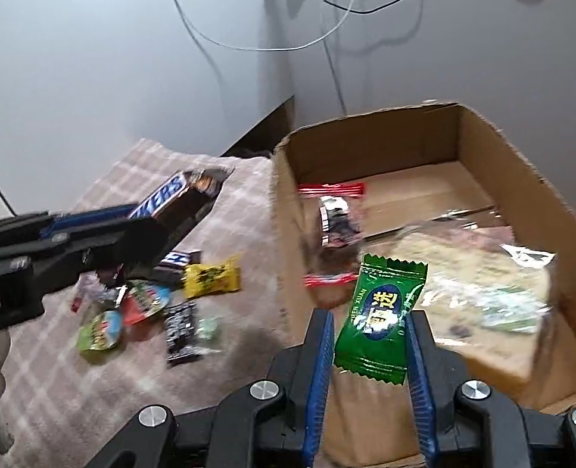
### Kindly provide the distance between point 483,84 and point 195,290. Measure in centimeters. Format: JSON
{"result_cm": 57.3}

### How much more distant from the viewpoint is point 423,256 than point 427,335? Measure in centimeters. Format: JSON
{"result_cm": 10.5}

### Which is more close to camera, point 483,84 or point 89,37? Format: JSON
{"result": "point 89,37"}

